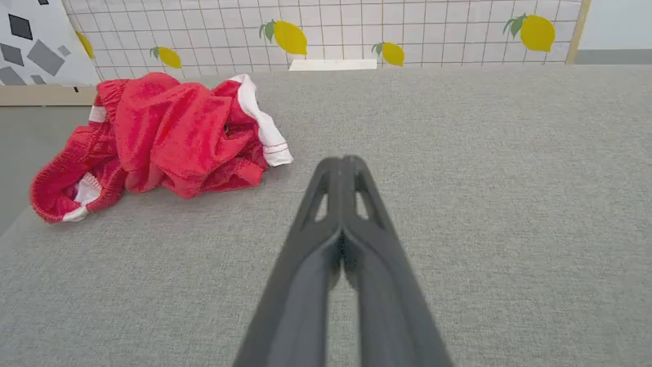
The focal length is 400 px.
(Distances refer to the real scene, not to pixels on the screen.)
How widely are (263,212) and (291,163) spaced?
59mm

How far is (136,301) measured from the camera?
0.270 m

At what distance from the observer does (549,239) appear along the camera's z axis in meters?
0.266

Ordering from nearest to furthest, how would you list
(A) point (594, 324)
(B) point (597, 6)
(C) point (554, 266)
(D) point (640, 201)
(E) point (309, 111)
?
(A) point (594, 324), (C) point (554, 266), (D) point (640, 201), (E) point (309, 111), (B) point (597, 6)

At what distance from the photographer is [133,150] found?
298mm

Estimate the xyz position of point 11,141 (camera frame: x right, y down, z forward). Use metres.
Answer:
(-0.893, -0.117, 1.101)

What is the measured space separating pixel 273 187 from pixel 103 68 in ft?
3.318

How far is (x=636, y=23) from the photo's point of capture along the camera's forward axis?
3.190 feet

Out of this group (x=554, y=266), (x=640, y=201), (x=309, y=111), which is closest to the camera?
(x=554, y=266)

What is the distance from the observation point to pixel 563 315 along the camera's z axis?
233 mm

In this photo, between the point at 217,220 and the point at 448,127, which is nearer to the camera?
the point at 217,220

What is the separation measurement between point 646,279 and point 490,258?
9.0 centimetres

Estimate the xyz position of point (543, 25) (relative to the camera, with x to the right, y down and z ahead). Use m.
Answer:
(0.497, -0.360, 0.869)

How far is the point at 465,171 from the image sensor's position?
1.044 feet

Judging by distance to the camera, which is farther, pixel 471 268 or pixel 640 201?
pixel 640 201

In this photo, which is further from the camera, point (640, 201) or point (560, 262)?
point (640, 201)

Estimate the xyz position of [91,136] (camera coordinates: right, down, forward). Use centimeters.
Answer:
(-19.1, -3.8, 31.8)

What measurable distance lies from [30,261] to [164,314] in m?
0.139

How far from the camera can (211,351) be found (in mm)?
241

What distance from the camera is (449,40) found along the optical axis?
0.920 meters

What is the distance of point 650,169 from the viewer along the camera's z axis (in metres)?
0.302

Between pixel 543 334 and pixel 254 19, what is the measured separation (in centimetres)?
91.0

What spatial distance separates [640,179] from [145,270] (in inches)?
14.53
